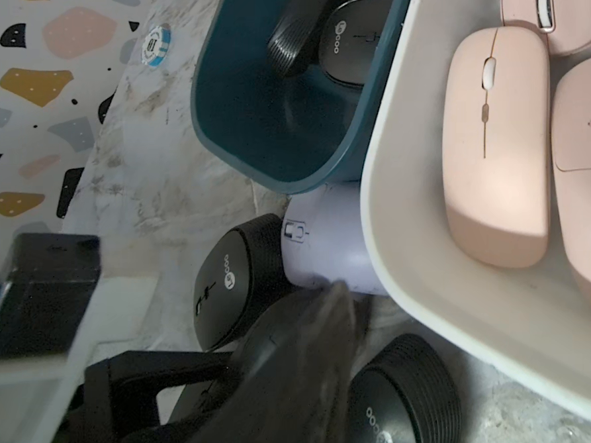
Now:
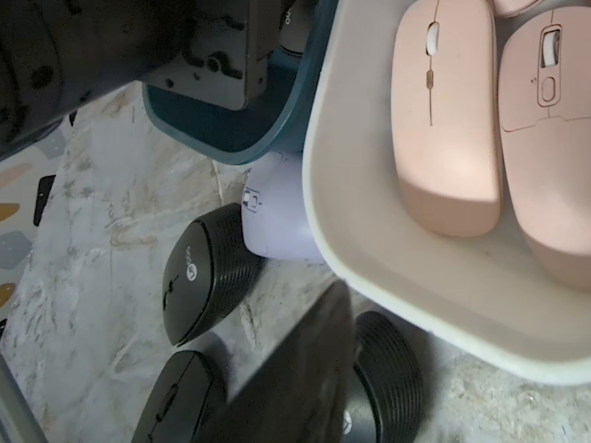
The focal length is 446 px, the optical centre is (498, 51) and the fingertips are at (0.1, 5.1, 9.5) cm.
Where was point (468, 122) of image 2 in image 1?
[521, 158]
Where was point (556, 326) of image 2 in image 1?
out of view
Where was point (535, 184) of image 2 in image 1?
[587, 224]
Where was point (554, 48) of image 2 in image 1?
out of view
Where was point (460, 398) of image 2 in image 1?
[498, 427]
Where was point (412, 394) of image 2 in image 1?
[451, 420]
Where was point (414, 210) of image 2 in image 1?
[459, 237]
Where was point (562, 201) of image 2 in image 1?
out of view
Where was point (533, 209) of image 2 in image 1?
[584, 248]
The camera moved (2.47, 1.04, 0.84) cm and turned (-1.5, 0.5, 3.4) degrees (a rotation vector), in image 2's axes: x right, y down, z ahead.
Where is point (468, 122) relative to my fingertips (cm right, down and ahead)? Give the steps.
In image 1: (521, 158)
Lens distortion: small
Corrected for the turn = (521, 158) rotated by (1.5, -0.5, -3.4) degrees = (523, 144)
Disparity in x = 523 - 468 = 55 px
Pixels from centre = 523 - 498 = 25 px
Depth = (focal length * move right - pixels from centre * move ahead) / disparity = (446 * 2.47 - 25 * 0.84) / 55 = (1101.62 - 21) / 55 = 1080.62 / 55 = 19.6 cm
Right of the camera: about -1.3 cm
Down from the camera: about 2.9 cm
Offset = (right, down, depth) - fingertips = (-1.3, 2.9, 19.6) - (0.1, 5.1, 9.5) = (-1.4, -2.2, 10.1) cm
Between the fingers? no
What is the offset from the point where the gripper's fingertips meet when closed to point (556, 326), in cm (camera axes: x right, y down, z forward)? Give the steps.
In image 1: out of view, so can't triangulate
Depth: about 15.1 cm
Right of the camera: about 2.0 cm
Down from the camera: about 8.7 cm
Offset = (right, down, depth) - fingertips = (2.0, 8.7, 15.1) - (0.1, 5.1, 9.5) = (1.9, 3.6, 5.6) cm
Between the fingers? no
